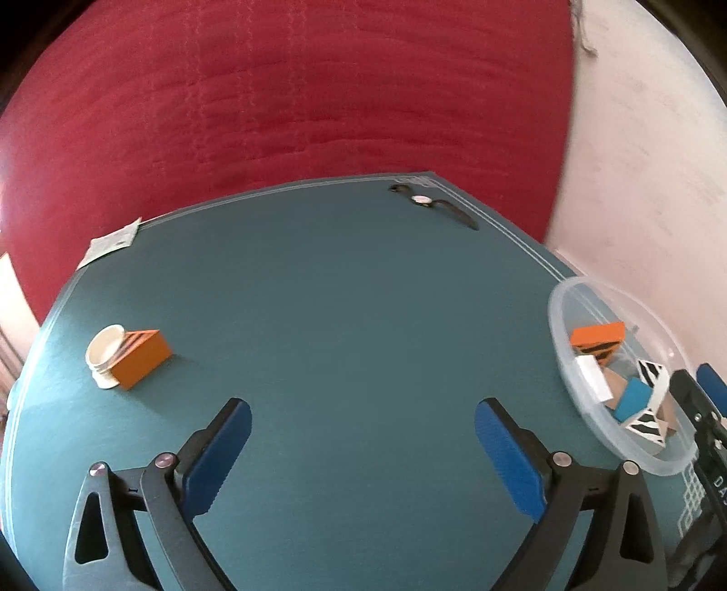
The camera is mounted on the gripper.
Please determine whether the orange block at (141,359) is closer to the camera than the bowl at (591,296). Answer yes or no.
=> yes
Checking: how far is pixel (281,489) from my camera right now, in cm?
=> 13.1 cm from the camera.
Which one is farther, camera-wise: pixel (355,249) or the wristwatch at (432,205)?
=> Looks like the wristwatch at (432,205).
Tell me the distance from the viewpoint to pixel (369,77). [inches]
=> Estimated at 15.2 in.
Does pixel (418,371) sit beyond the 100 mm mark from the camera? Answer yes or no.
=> yes
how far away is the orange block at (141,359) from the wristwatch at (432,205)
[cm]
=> 42.0 cm or so.
